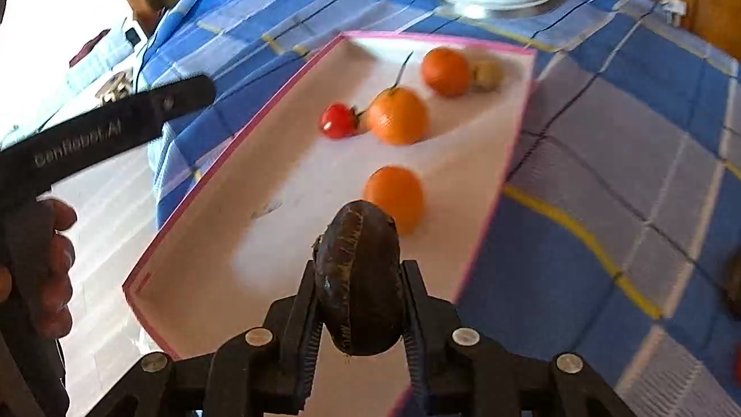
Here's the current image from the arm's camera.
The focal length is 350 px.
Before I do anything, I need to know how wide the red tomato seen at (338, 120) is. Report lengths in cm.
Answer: About 2.8 centimetres.
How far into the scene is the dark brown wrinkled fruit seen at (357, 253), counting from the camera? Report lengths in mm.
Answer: Depth: 92 millimetres.
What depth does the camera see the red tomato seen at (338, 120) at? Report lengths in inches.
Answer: The depth is 9.8 inches.
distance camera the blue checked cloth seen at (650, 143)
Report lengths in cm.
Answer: It's about 18.9 centimetres away.
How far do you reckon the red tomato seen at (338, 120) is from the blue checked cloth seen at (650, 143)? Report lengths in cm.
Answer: My estimate is 23.6 centimetres.
